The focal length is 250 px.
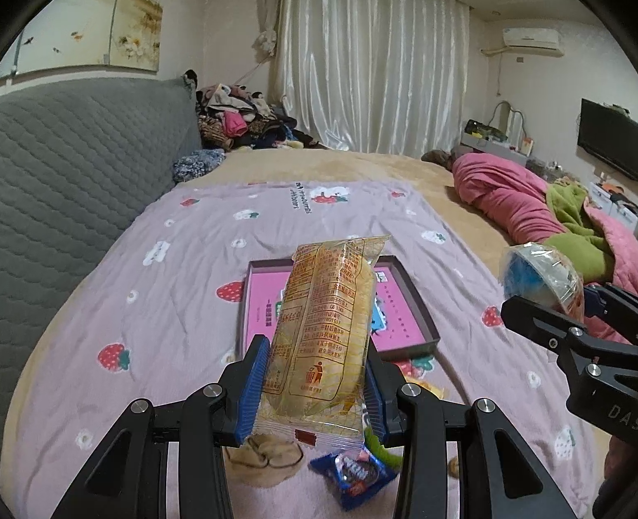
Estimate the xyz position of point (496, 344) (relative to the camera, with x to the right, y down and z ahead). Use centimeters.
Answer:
(32.1, 14.7, 36.0)

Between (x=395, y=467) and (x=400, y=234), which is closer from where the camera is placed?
(x=395, y=467)

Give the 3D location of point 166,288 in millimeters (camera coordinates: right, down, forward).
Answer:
(-306, 54, 446)

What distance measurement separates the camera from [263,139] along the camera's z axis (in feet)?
5.58

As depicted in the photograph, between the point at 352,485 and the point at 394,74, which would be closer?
the point at 352,485

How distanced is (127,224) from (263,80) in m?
2.19

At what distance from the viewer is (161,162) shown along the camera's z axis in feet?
3.13

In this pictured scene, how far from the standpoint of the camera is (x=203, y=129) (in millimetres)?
1472

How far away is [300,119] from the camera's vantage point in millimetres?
2240

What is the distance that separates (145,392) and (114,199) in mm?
694

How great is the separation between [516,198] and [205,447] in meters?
1.01

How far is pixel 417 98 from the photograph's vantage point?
230.1 centimetres

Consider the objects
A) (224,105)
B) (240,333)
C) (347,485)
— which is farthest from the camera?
(224,105)

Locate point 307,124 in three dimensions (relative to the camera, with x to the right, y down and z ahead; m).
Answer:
(-0.111, -1.327, 2.268)

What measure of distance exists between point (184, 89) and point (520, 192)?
191.1cm

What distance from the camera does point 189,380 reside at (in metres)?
0.30

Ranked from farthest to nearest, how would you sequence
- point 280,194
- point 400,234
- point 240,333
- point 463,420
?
1. point 280,194
2. point 400,234
3. point 240,333
4. point 463,420

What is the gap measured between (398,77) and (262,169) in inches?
84.48

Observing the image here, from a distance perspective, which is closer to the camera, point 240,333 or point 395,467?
point 395,467

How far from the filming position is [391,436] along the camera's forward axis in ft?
0.20

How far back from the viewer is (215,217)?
0.68 m

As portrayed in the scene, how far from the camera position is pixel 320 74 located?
6.625ft

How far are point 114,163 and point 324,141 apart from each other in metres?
1.99
